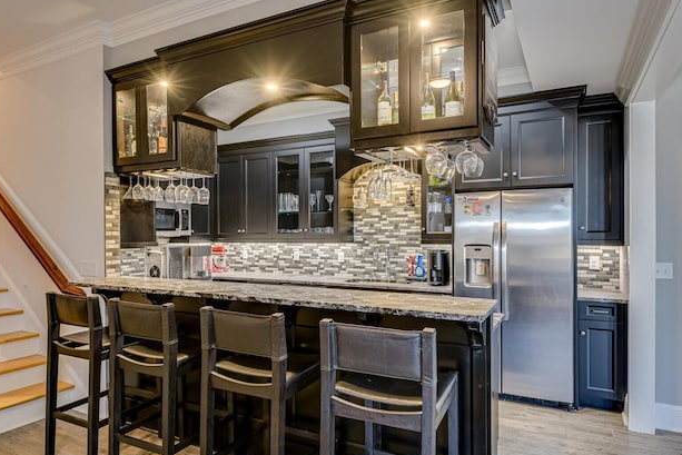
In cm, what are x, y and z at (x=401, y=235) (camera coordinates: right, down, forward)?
(67, 9, 489)

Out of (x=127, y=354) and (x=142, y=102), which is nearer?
(x=127, y=354)

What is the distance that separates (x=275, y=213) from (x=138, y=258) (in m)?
1.85

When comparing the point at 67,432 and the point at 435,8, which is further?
the point at 67,432

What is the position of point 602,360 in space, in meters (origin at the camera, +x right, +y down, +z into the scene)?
(2.12, 1.08, 3.53)

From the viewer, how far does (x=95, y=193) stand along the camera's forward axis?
3.49 metres

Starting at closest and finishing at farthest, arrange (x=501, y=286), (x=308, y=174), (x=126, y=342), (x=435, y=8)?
(x=435, y=8), (x=126, y=342), (x=501, y=286), (x=308, y=174)

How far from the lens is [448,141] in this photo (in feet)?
7.77

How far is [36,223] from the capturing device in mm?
3862

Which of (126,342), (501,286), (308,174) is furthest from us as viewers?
(308,174)

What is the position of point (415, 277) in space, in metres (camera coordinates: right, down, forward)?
(0.78, 0.53, 4.61)

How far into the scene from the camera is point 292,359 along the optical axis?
7.44ft

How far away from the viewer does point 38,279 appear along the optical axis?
3.83m

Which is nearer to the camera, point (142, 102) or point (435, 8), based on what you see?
point (435, 8)

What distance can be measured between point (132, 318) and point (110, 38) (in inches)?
93.9

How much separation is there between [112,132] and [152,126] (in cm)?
39

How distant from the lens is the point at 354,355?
181cm

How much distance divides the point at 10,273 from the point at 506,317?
442 cm

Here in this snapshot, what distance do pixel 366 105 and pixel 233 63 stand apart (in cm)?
100

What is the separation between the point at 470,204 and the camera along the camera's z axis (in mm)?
3860

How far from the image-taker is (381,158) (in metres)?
2.82

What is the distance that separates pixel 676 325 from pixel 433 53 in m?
2.79

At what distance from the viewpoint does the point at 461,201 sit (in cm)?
389
